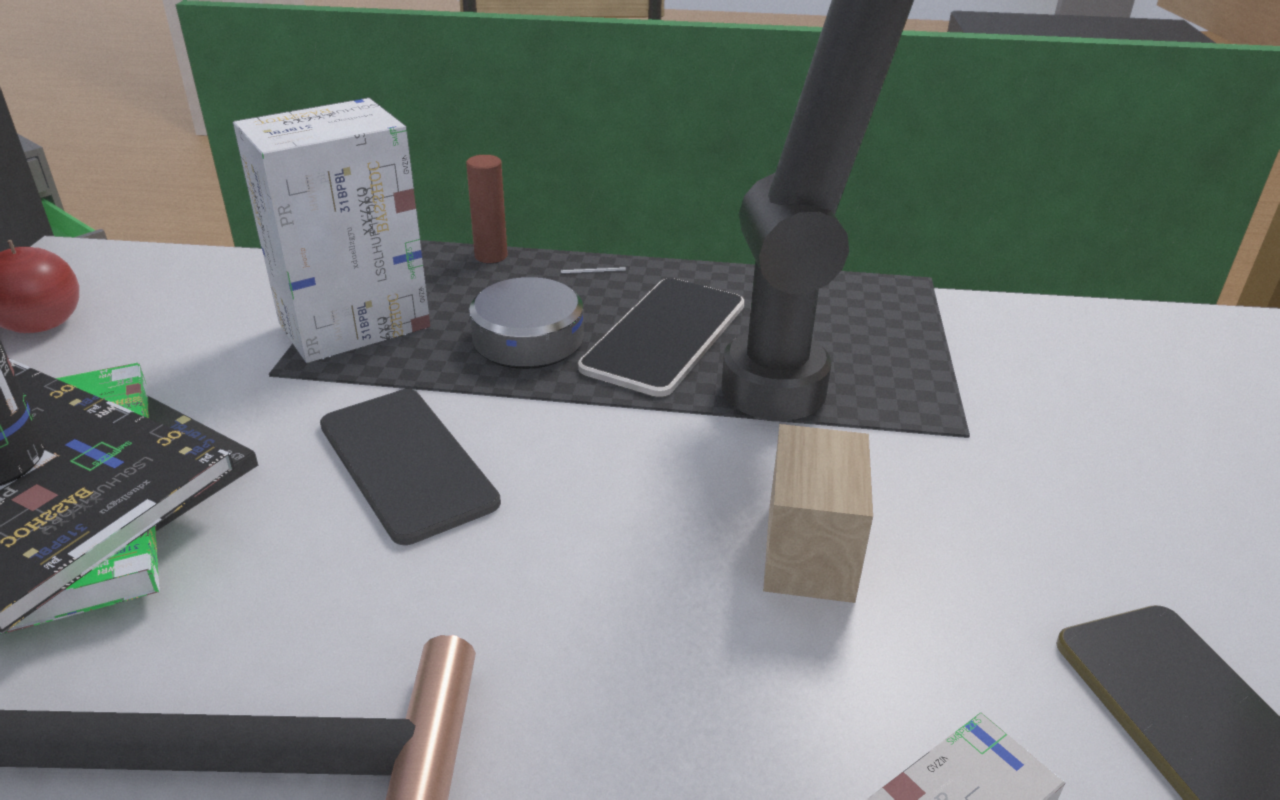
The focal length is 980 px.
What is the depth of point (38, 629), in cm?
52.0
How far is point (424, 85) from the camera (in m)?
1.15
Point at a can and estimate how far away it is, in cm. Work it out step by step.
Position in the image: (527, 322)
Edges: (471, 325), (582, 320)
Size in pixels = √((582 − 471)² + (325 − 320)²) = 111 px
Real size ≈ 8.1 cm
Distance from the camera = focal length × real size / size in pixels = 980 × 8.1 / 111 = 71.5 cm
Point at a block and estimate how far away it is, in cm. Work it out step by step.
Position in the image: (819, 513)
Edges: (812, 597), (829, 429)
Size in pixels = √((829 − 812)² + (597 − 429)²) = 169 px
Real size ≈ 9.5 cm
Distance from the camera = focal length × real size / size in pixels = 980 × 9.5 / 169 = 55.1 cm
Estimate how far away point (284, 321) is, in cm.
74.9
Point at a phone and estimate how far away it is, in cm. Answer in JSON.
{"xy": [662, 337], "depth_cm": 75.0}
